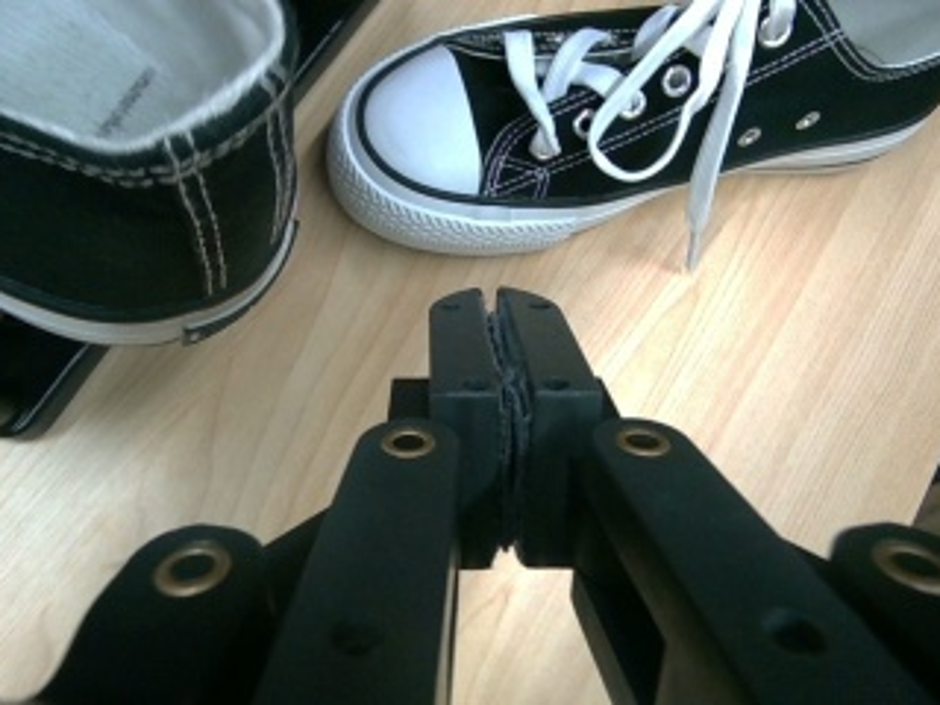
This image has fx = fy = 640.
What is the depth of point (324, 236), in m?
0.257
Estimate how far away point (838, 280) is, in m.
0.270
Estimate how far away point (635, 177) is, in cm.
21.5
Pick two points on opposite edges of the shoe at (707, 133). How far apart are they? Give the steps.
Physical size ≈ 22.9 cm
Opposite edges: (333, 133), (912, 133)
Size in pixels = 912 - 333 = 579 px
